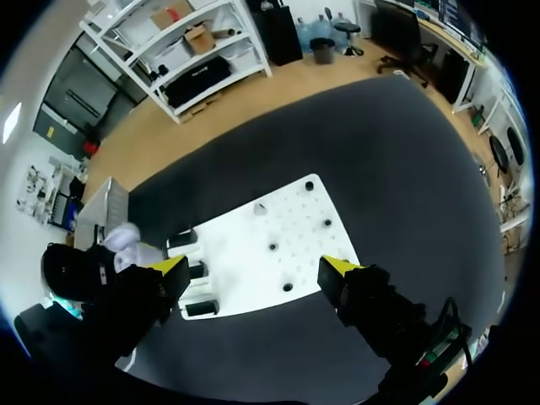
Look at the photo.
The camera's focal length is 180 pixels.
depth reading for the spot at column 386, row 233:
202 mm
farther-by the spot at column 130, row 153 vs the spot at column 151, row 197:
1674 mm
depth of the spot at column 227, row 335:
219 mm
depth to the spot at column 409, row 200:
202 mm
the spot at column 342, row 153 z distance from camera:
265 mm
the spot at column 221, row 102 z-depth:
1668 mm
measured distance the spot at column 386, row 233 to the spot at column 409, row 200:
69 mm
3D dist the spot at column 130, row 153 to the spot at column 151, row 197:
2415 mm
